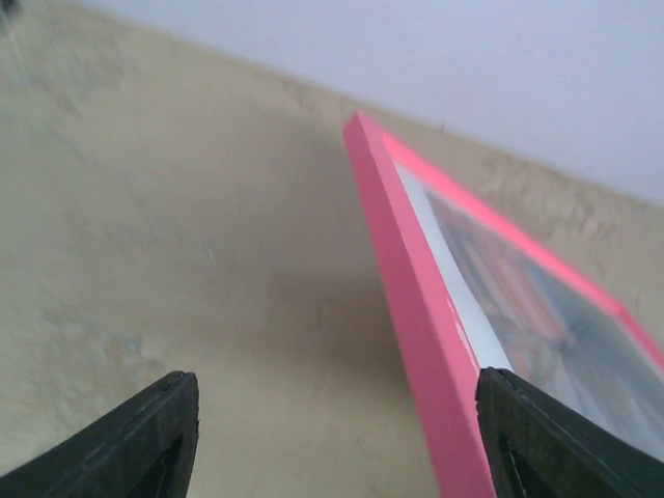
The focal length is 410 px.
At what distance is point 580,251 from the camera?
1.822 ft

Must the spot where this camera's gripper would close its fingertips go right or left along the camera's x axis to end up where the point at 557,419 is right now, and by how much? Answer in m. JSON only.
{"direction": "right", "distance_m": 0.035}

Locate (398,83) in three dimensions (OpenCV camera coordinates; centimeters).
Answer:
(8.5, -21.6, 52.4)

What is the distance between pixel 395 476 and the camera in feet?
1.07

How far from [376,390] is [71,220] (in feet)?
0.98

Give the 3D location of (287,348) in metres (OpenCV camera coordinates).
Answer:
(-0.039, 0.084, 0.348)

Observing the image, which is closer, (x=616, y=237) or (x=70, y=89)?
(x=70, y=89)

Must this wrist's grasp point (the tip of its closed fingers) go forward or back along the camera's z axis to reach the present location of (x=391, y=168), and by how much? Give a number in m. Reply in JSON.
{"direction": "forward", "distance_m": 0.168}

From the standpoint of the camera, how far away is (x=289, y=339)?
13.86 inches

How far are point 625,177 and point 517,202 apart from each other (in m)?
0.24

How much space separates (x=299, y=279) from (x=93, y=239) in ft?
0.59

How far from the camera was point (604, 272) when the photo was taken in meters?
0.55

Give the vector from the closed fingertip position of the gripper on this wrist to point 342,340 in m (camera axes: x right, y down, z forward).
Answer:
(0.007, 0.047, 0.269)

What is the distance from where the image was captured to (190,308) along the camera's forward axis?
1.102 feet

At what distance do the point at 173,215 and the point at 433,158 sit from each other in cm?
34.1

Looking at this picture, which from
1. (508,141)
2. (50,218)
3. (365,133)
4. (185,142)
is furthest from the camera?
(508,141)

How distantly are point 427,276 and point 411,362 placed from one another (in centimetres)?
4.4

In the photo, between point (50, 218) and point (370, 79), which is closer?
point (50, 218)

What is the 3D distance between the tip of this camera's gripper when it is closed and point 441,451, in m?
0.07

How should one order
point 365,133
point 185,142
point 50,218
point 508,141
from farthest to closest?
point 508,141 > point 185,142 > point 50,218 > point 365,133

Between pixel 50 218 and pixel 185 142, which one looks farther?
pixel 185 142

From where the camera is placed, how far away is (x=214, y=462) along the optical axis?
28.9cm

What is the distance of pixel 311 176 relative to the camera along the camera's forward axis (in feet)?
1.48

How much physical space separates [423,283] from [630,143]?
1.925 feet

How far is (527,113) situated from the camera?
1.812ft

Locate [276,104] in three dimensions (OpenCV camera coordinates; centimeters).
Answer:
(-6.9, -17.7, 49.1)

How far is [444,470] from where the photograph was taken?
0.14 metres
